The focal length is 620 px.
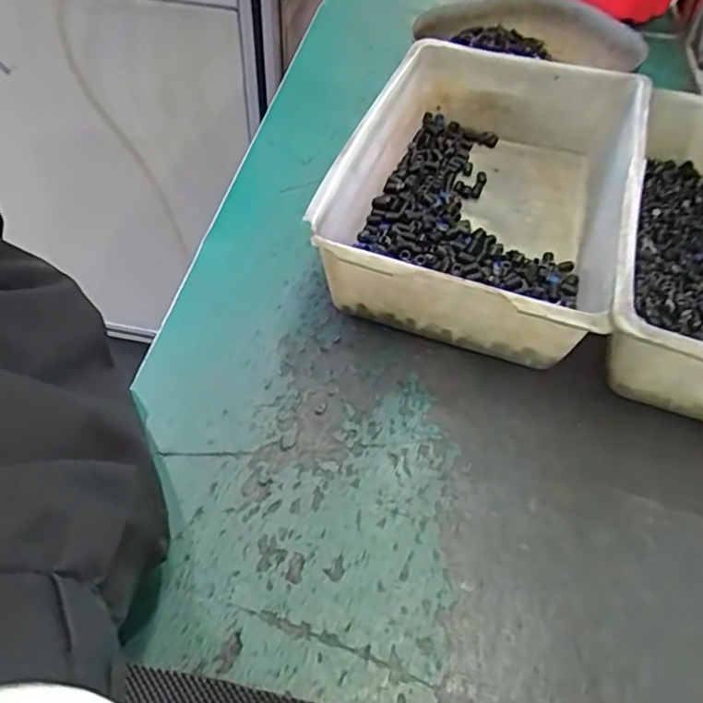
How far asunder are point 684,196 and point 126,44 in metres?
0.629

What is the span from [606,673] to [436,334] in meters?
0.149

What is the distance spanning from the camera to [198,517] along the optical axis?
0.798 ft

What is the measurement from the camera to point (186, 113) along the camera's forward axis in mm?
767

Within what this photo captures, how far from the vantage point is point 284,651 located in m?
0.214

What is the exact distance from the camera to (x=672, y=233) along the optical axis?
321mm

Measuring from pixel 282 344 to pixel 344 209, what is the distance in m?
0.074

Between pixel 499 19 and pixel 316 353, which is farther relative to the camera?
pixel 499 19

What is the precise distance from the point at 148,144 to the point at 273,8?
25.5 cm

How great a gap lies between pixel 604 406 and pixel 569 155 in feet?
0.601

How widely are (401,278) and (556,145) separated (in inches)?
7.53

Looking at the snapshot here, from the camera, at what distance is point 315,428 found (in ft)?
0.887

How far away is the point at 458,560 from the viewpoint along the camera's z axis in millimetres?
234

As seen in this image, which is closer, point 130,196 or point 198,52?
point 198,52

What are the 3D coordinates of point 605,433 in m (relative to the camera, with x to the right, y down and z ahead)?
(0.110, 0.035, 0.269)

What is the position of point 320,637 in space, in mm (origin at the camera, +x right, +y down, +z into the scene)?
(-11, 99, 217)

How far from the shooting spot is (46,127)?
2.520ft

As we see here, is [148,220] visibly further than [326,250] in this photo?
Yes

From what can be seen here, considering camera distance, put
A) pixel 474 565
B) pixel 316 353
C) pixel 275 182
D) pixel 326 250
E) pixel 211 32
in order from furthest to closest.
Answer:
pixel 211 32 > pixel 275 182 > pixel 316 353 > pixel 326 250 > pixel 474 565

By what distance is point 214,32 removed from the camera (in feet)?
2.209

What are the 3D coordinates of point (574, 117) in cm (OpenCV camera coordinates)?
(13.3, -14.0, 37.4)

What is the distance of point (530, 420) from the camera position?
0.901 feet

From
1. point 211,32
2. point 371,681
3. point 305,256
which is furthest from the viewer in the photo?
point 211,32
